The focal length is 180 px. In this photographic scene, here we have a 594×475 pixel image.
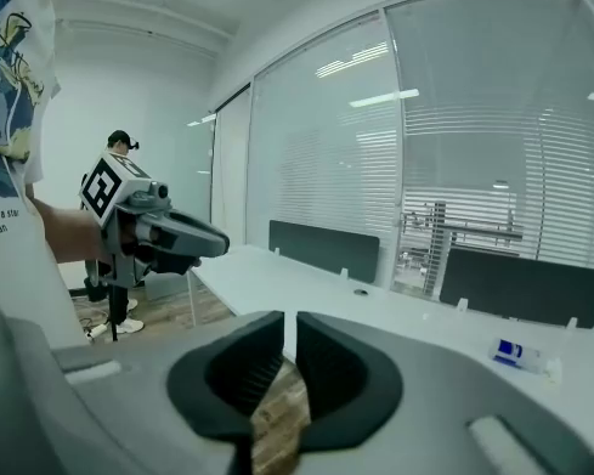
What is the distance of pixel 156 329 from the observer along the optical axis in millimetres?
1418

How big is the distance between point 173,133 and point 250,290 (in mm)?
2344

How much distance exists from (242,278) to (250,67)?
79.21 inches

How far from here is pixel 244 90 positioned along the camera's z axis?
59.33 inches

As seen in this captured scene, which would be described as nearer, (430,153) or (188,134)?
(430,153)

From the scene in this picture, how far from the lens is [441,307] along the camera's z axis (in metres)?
0.683

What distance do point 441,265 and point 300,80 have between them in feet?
4.606

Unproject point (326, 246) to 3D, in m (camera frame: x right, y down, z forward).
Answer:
(0.169, 0.050, 1.056)

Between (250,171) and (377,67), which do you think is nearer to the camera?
(377,67)

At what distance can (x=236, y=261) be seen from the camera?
4.001 ft

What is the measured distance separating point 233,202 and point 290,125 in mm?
937

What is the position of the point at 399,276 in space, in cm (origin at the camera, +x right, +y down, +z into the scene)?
(48.7, 19.2, 81.8)

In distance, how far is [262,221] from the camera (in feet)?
4.636

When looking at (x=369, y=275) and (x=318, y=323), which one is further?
(x=369, y=275)

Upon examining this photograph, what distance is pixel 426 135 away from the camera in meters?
0.647

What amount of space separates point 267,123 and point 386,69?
0.933 metres

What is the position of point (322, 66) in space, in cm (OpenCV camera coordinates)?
(18.0, -110.6, 90.0)

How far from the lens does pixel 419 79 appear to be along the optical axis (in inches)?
23.45

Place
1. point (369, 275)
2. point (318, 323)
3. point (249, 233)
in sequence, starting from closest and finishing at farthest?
point (318, 323) < point (369, 275) < point (249, 233)

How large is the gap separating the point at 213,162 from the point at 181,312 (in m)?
1.799

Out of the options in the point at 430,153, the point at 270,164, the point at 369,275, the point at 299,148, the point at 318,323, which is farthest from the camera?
the point at 270,164

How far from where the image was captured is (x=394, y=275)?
2.712 feet

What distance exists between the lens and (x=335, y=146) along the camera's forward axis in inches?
37.00
